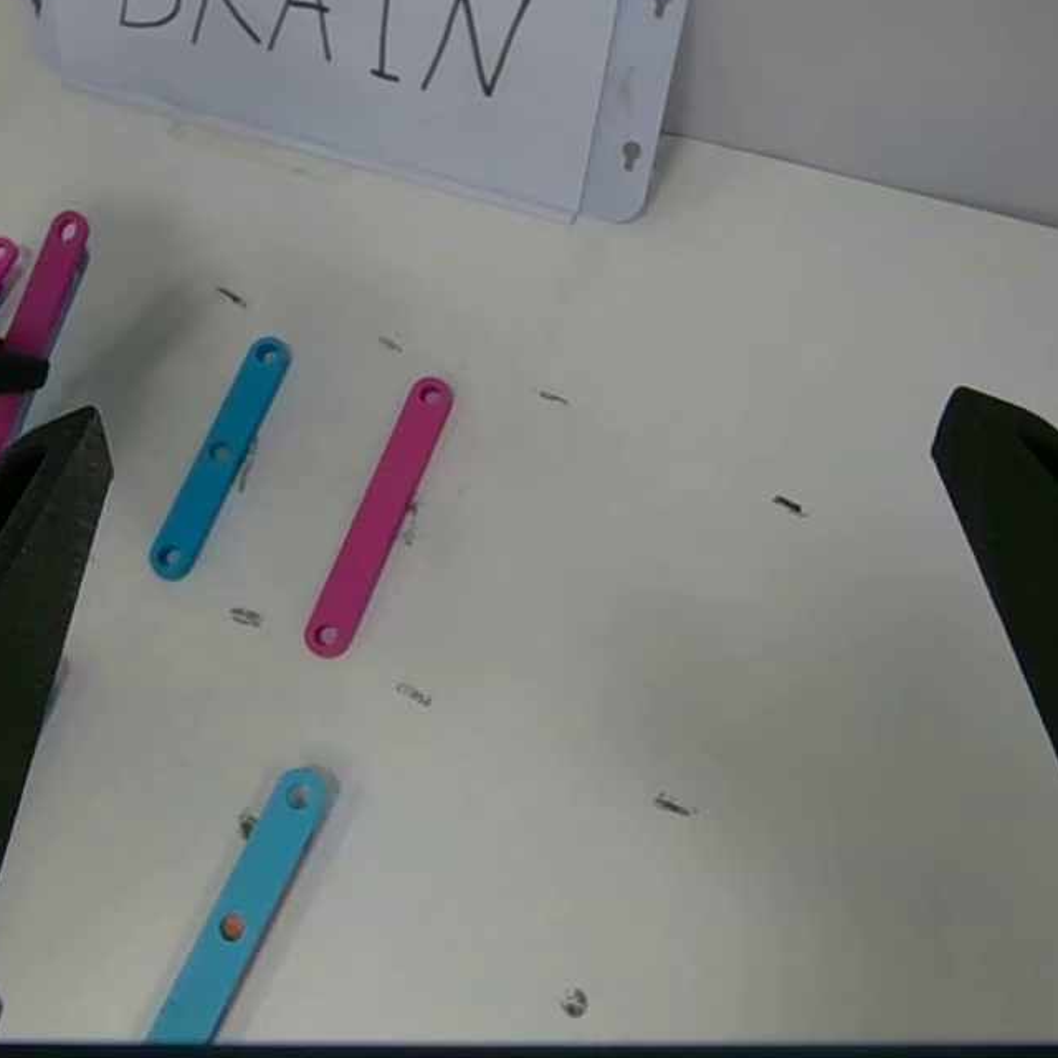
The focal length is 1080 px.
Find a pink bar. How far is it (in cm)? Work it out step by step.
Position in the image: (361, 559)
Endpoints: (319, 656), (438, 379)
Size in the image = √((438 − 319)² + (656 − 379)²) = 301 px
Physical size ≈ 13.0 cm
Distance from the camera = focal length × physical size ÷ size in the image = 1080 × 13.0 ÷ 301 = 46.6 cm
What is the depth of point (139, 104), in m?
0.57
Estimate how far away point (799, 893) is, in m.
0.37
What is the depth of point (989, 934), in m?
0.36
